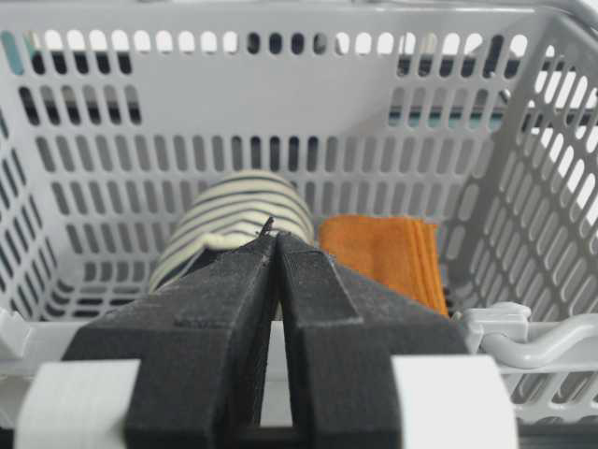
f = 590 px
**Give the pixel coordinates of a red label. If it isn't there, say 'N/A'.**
N/A

**Locate any cloth with one point. If it isn't there, say 'N/A'.**
(x=378, y=253)

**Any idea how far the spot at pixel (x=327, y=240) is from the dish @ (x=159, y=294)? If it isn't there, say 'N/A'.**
N/A

